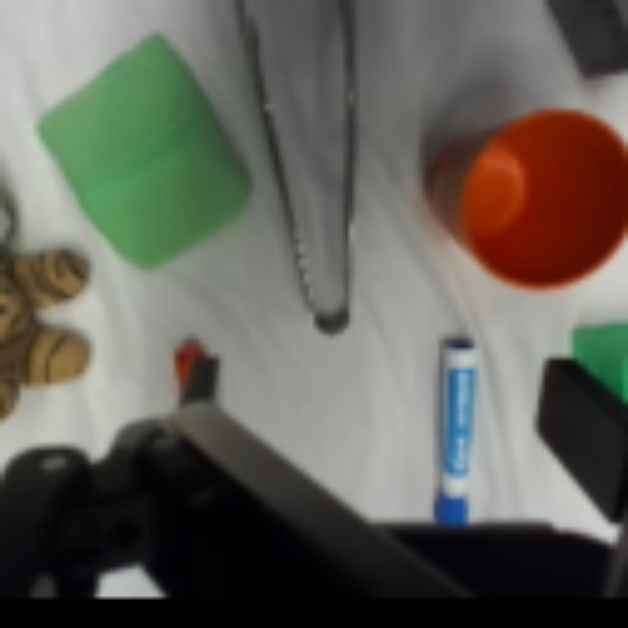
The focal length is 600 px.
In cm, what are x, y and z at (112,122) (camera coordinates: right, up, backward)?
(-10.2, 9.7, -29.2)

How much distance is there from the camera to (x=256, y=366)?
1.181 feet

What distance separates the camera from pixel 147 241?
0.30 meters

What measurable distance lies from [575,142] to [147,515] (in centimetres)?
27.3

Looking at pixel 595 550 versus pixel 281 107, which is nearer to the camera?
pixel 595 550

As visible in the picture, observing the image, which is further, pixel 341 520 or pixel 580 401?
pixel 580 401

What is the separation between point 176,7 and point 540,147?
20.3 cm

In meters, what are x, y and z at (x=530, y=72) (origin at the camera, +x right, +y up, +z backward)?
(0.118, 0.133, -0.336)

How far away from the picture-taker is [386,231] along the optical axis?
349 mm

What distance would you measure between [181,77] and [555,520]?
0.36 meters

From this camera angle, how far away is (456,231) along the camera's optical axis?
29.4 centimetres

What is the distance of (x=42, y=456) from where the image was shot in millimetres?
100

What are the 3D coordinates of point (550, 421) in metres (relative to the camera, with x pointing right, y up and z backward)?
(0.055, -0.025, -0.147)

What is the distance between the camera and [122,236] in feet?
0.98

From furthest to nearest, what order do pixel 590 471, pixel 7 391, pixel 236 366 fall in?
1. pixel 236 366
2. pixel 7 391
3. pixel 590 471

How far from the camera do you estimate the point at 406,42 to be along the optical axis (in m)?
0.32

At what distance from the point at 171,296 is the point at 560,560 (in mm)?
284

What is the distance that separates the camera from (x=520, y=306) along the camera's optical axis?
37.2 centimetres

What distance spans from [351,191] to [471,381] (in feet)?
0.44

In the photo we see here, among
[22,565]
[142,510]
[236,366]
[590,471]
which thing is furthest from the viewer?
[236,366]

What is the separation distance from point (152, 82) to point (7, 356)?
0.16m

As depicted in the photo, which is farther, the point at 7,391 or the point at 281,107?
the point at 281,107

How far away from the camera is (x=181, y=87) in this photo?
293 millimetres
